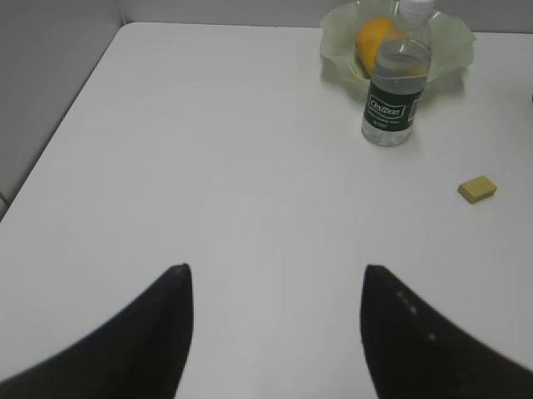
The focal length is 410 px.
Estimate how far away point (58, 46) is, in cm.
52.2
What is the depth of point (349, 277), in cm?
37.9
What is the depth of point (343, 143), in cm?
49.8
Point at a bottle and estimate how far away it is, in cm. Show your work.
Position in the image: (398, 81)
Edges: (375, 65), (427, 77)
Size in pixels = √((427 − 375)² + (77 − 65)²) = 53 px
Real size ≈ 5.5 cm
Distance = focal length × real size ÷ size in pixels = 410 × 5.5 ÷ 53 = 42.5 cm
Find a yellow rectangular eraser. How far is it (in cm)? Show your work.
Position in the image: (480, 187)
Edges: (462, 195), (491, 183)
Size in pixels = √((491 − 462)² + (195 − 183)²) = 31 px
Real size ≈ 3.3 cm
Distance = focal length × real size ÷ size in pixels = 410 × 3.3 ÷ 31 = 43.6 cm
